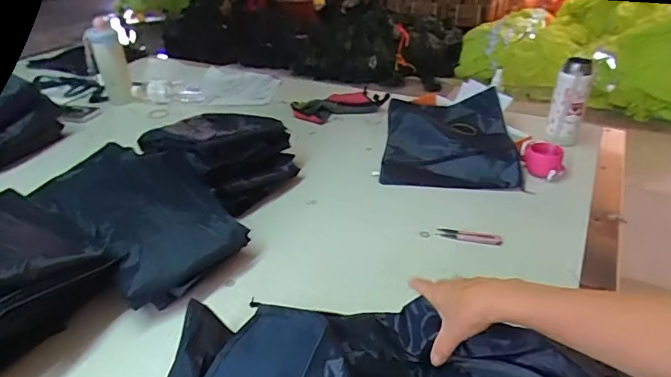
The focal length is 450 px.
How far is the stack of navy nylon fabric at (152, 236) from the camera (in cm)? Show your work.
Opposite edges: (87, 158), (198, 280)
Real span ≈ 27.9 cm
Span in pixels = √((198 − 87)² + (280 − 158)²) = 165 px
Distance from the camera = focal length × real span / span in pixels = 450 × 27.9 / 165 = 76.1 cm
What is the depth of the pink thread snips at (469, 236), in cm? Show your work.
Opposite edges: (436, 232), (502, 241)
Real span ≈ 11.3 cm
Span in pixels = √((502 − 436)² + (241 − 232)²) = 67 px
Distance from the camera = focal length × real span / span in pixels = 450 × 11.3 / 67 = 75.9 cm
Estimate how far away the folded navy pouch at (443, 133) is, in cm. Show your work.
Opposite edges: (379, 171), (522, 171)
Real span ≈ 33.0 cm
Span in pixels = 522 − 379 = 143 px
Distance from the camera = focal length × real span / span in pixels = 450 × 33.0 / 143 = 103.8 cm
